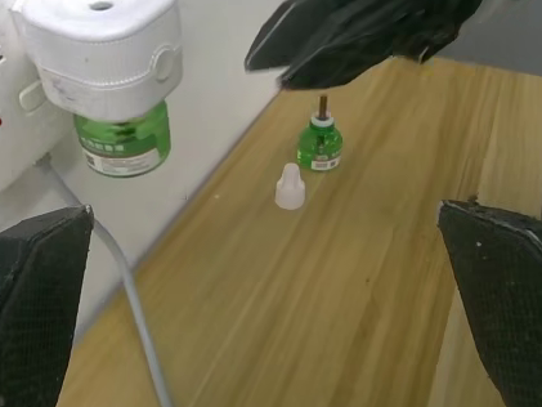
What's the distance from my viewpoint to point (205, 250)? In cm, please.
Around 44.2 cm.
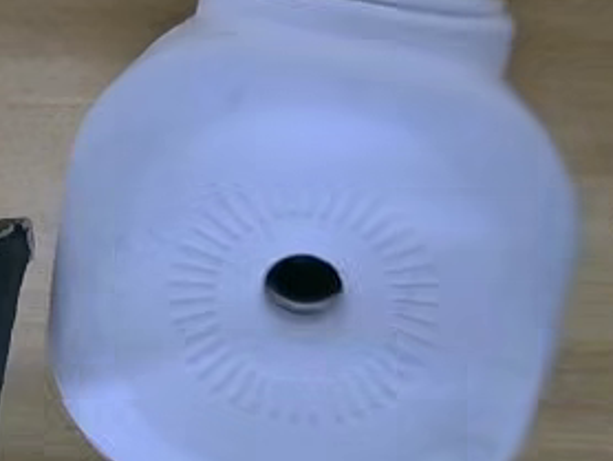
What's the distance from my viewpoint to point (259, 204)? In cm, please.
Around 9.0 cm.
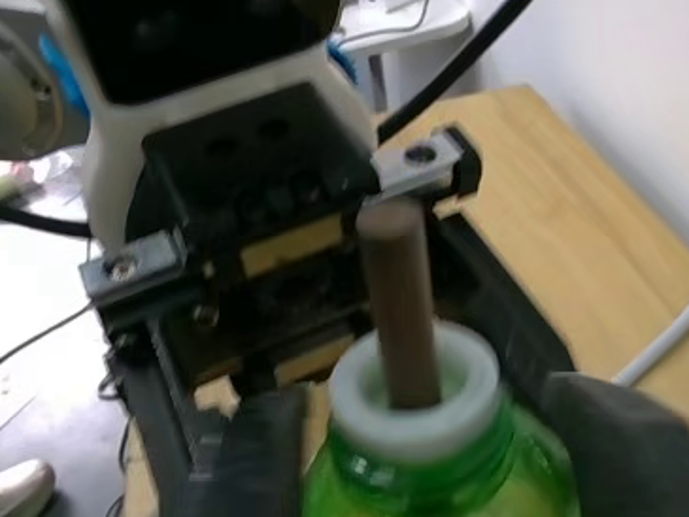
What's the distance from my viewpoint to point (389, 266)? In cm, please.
Around 7.8 cm.
